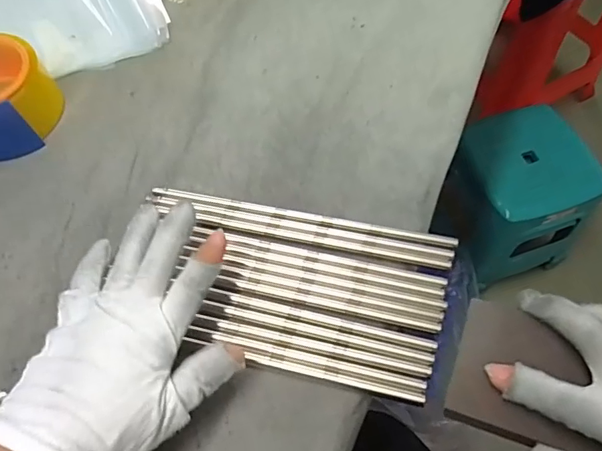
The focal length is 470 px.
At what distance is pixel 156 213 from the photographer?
0.997ft

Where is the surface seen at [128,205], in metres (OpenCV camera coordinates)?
(-0.131, -0.015, 0.358)

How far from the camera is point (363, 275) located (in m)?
0.317

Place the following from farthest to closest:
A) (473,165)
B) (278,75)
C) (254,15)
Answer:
(473,165), (254,15), (278,75)

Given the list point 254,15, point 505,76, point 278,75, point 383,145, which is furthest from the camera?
point 505,76

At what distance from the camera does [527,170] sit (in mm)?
898

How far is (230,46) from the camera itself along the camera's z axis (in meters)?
0.434

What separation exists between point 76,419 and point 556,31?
1.185m

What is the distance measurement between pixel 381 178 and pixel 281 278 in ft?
0.367

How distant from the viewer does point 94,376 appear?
0.233 metres

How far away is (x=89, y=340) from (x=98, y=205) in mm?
141

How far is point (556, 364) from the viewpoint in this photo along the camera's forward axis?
259mm

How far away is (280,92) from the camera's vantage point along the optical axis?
405 mm

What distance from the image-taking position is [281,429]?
277 millimetres

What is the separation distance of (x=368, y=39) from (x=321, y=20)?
5.2 cm

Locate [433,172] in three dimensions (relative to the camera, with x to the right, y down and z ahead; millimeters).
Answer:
(102, -41, 359)

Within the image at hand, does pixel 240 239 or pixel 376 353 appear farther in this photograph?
pixel 240 239

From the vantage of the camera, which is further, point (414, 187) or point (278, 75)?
point (278, 75)

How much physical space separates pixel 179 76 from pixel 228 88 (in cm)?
4.9

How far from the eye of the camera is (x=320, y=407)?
0.281 m

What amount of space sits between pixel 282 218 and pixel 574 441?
0.215 metres

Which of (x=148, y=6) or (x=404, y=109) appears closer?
(x=404, y=109)

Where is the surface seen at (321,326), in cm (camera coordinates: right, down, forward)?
(1.3, 6.5, 30.2)
